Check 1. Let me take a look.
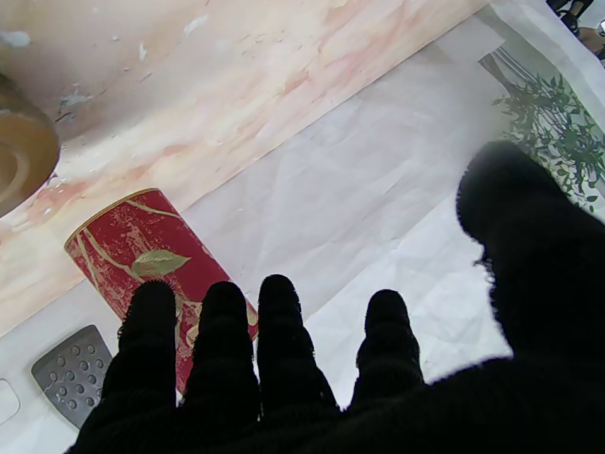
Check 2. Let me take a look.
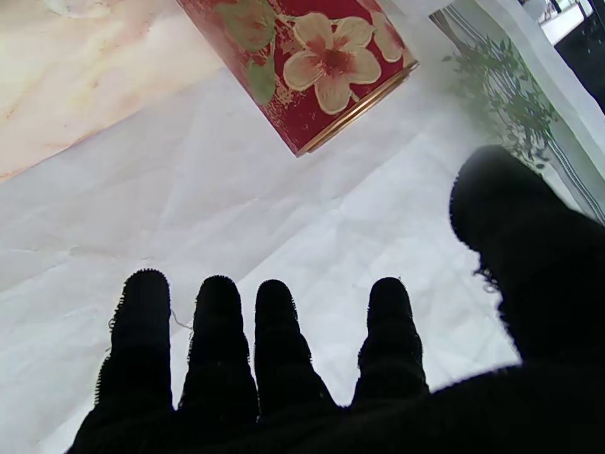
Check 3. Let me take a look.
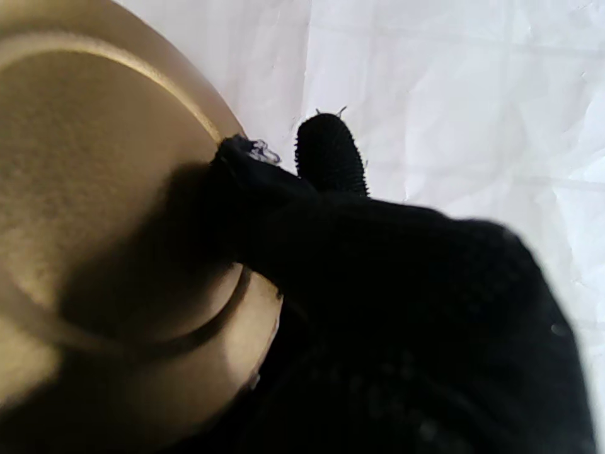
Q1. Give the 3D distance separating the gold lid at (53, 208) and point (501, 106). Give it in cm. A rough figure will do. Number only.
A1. 35

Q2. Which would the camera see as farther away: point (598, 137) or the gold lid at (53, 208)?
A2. point (598, 137)

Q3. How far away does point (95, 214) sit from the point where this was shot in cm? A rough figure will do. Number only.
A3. 7

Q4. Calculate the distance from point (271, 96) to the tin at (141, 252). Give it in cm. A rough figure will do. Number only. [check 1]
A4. 18

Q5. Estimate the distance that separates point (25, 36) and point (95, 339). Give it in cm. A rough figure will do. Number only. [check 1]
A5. 40

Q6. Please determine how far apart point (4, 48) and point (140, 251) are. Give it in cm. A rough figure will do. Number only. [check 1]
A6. 20

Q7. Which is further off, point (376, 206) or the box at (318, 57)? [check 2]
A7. point (376, 206)

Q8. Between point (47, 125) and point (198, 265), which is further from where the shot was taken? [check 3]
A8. point (198, 265)

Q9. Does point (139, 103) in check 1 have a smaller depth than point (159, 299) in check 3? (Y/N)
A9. N

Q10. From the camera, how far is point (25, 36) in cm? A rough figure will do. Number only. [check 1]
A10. 10

